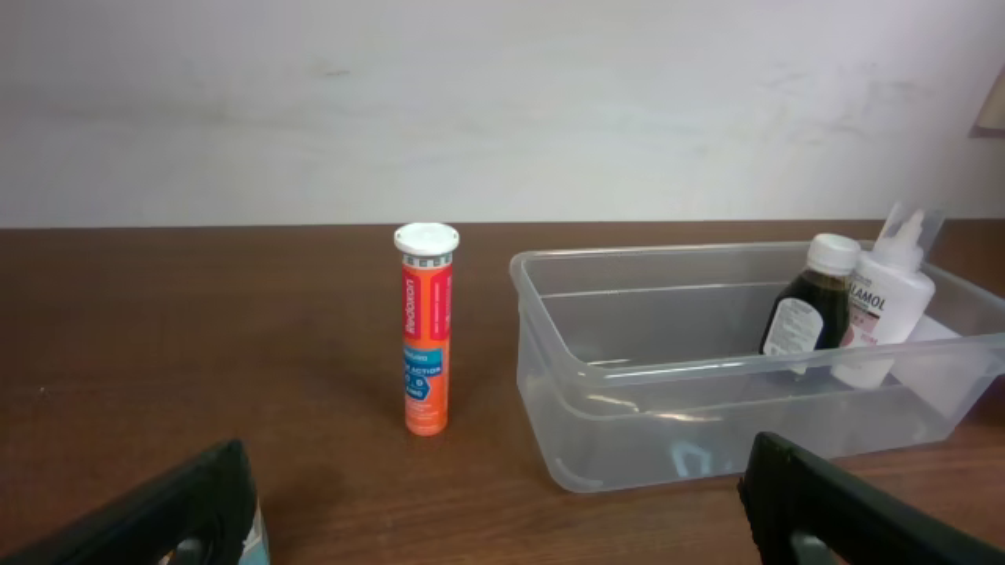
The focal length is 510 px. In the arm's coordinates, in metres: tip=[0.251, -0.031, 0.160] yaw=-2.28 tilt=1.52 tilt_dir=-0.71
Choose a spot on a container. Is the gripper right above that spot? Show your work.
Container: pixel (654, 393)
Going straight down, the gripper lands: below the image
Gap right in the image ≈ 0.084 m
Gap up in the image ≈ 0.134 m
Image right, in the arm's axes = (cos(yaw), sin(yaw)) = (cos(-2.28), sin(-2.28)) = (-0.651, -0.759)
Image up, in the arm's axes = (-sin(yaw), cos(yaw)) = (0.759, -0.651)
Move = gap right × image right + gap up × image up = 0.084 × (-0.651, -0.759) + 0.134 × (0.759, -0.651) = (0.047, -0.151) m
Goal = tip + move = (0.251, -0.031) + (0.047, -0.151) = (0.298, -0.182) m
Distance to move = √(0.047² + (-0.151)²) = 0.158 m
Lined up (within 0.02 m)? 0.158 ≥ 0.02, so no
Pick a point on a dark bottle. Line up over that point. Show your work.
Dark bottle: pixel (807, 320)
Going straight down, the gripper lands: below the image
Gap right in the image ≈ 0.230 m
Gap up in the image ≈ 0.243 m
Image right, in the arm's axes = (cos(yaw), sin(yaw)) = (cos(-2.28), sin(-2.28)) = (-0.651, -0.759)
Image up, in the arm's axes = (-sin(yaw), cos(yaw)) = (0.759, -0.651)
Move = gap right × image right + gap up × image up = 0.230 × (-0.651, -0.759) + 0.243 × (0.759, -0.651) = (0.035, -0.333) m
Goal = tip + move = (0.251, -0.031) + (0.035, -0.333) = (0.286, -0.364) m
Distance to move = √(0.035² + (-0.333)²) = 0.335 m
Lined up to begin with (within 0.02 m)? 0.335 ≥ 0.02, so no
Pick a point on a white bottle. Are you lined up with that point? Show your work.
White bottle: pixel (891, 291)
Going straight down, the gripper lands: below the image
Gap right in the image ≈ 0.285 m
Gap up in the image ≈ 0.248 m
Image right, in the arm's axes = (cos(yaw), sin(yaw)) = (cos(-2.28), sin(-2.28)) = (-0.651, -0.759)
Image up, in the arm's axes = (-sin(yaw), cos(yaw)) = (0.759, -0.651)
Move = gap right × image right + gap up × image up = 0.285 × (-0.651, -0.759) + 0.248 × (0.759, -0.651) = (0.003, -0.378) m
Goal = tip + move = (0.251, -0.031) + (0.003, -0.378) = (0.254, -0.409) m
Distance to move = √(0.003² + (-0.378)²) = 0.378 m
Lined up (within 0.02 m)? 0.378 ≥ 0.02, so no
